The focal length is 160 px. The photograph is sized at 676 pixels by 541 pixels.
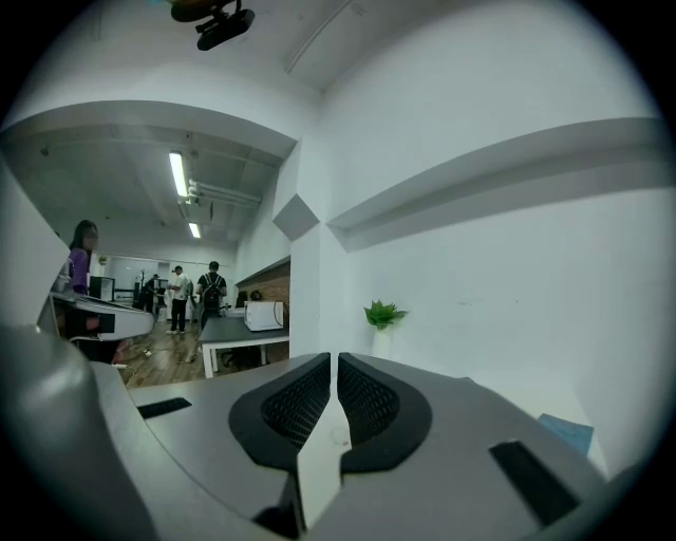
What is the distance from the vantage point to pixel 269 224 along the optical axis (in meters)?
1.870

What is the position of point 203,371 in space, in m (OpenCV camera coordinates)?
(-1.730, 1.265, 1.529)

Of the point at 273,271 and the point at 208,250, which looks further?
the point at 208,250

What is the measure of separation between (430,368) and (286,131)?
149.0cm

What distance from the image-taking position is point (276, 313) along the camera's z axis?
1.319 m

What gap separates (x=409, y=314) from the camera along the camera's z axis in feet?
1.921

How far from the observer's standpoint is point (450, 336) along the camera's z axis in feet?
1.489

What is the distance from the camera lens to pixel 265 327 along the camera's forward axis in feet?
4.089

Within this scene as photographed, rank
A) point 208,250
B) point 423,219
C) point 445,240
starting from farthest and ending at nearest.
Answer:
point 208,250
point 423,219
point 445,240

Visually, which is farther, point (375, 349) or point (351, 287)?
point (351, 287)

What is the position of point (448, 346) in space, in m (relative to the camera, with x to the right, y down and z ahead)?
(0.383, 0.245, 0.454)

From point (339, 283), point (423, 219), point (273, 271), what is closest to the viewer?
point (423, 219)

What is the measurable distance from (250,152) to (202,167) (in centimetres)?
102.9

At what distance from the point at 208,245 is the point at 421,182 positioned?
6.446 metres

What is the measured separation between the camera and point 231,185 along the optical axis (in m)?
2.464

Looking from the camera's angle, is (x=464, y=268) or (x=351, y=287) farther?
(x=351, y=287)

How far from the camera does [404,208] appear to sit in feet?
2.056

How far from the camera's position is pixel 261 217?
92.01 inches

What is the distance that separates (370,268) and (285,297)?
1104mm

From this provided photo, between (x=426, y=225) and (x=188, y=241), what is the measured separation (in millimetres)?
6631

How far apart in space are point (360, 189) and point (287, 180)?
1.733 feet

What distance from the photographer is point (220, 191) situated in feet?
6.705

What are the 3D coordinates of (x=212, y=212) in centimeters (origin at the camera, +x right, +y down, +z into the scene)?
(-278.1, -139.0, 295.3)
